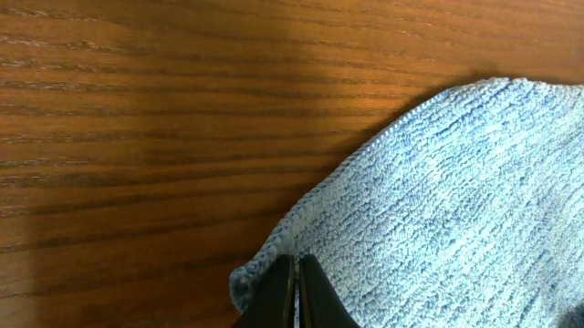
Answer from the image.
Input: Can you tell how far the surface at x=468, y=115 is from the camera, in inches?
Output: 5.5 inches
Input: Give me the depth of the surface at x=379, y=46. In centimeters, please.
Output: 12.1 centimeters
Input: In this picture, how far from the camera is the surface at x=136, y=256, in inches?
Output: 3.2 inches
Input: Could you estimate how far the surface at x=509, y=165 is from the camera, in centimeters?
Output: 15.3 centimeters
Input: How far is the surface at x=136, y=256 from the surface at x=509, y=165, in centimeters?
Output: 17.3 centimeters
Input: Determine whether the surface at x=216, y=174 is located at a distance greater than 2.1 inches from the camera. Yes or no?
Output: Yes
